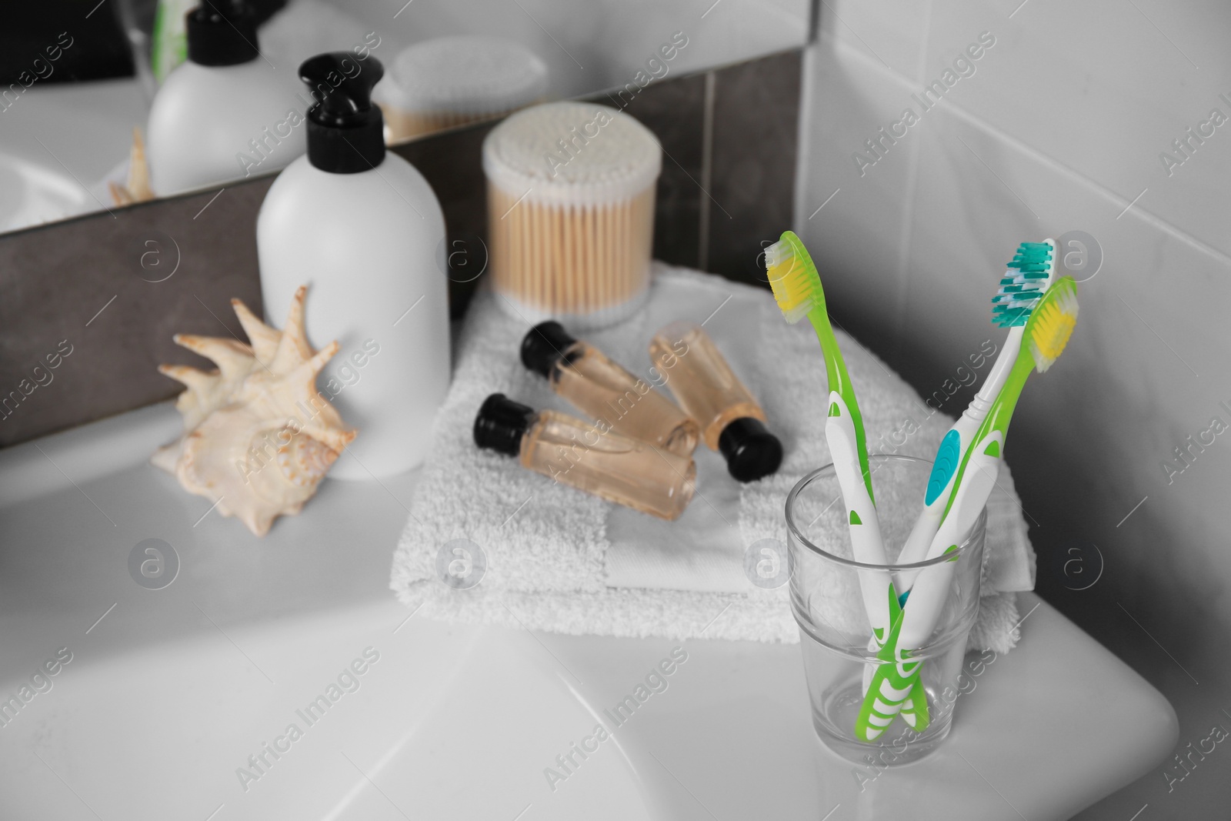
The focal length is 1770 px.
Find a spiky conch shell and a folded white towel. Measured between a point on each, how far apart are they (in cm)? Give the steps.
Spiky conch shell: at (255, 421), depth ≈ 73.6 cm
Folded white towel: at (622, 544), depth ≈ 69.1 cm
Gap in the image plane ≈ 16.0 cm
Depth gap = 73.6 − 69.1 = 4.5 cm
Total distance = √(gap in the image plane² + depth gap²) = √(16.0² + 4.5²) = 16.6 cm
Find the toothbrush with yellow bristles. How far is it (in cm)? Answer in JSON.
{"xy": [963, 517], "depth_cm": 59.7}
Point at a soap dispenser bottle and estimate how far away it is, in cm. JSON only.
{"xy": [363, 270], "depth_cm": 71.5}
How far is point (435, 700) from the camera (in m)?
0.70
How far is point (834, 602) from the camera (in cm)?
61.8
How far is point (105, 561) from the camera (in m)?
0.73
